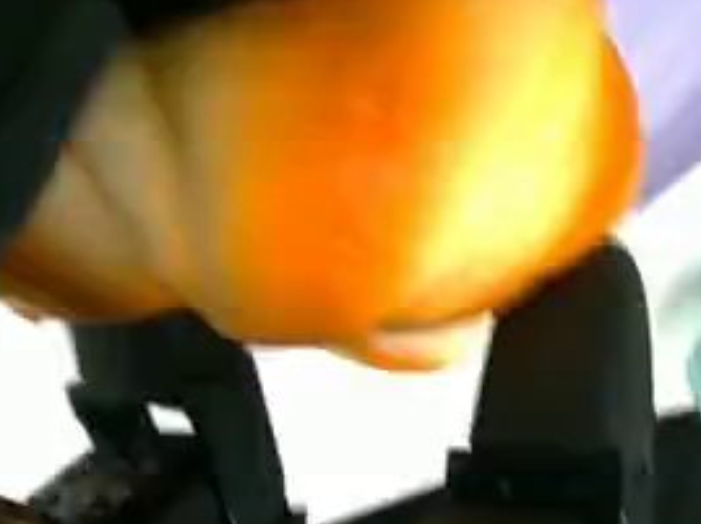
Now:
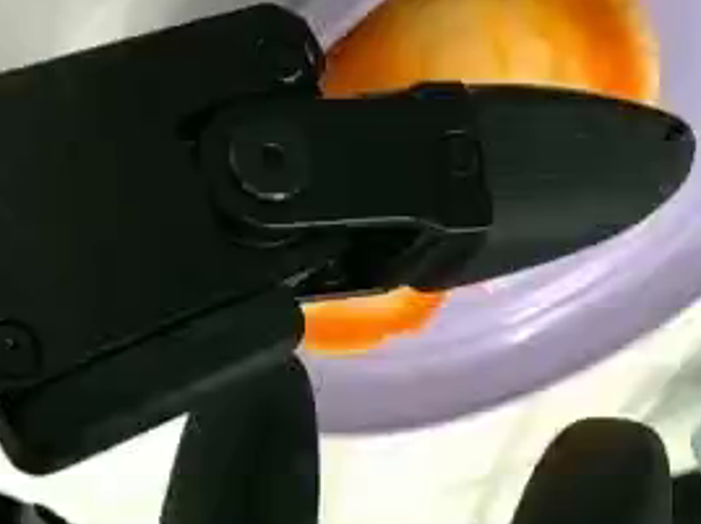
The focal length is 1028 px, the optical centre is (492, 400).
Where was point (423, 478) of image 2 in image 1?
[364, 404]
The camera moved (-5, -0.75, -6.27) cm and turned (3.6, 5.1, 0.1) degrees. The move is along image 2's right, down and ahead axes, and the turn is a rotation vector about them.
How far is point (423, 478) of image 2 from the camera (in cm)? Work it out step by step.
Same point in image 1: (364, 404)
Lens distortion: small
Without the rotation = (364, 404) rotated by (-3.6, -5.1, -0.1) degrees = (269, 470)
Shift in x = 269 − 423 = -154 px
Pixels from centre = 269 − 492 = -223 px
Depth = (focal length × move right − pixels from centre × move ahead) / shift = (1028 × (-5) − (-223) × (-6.27)) / (-154) = (-5140 − 1398.21) / (-154) = -6538.21 / (-154) = 42.5 cm
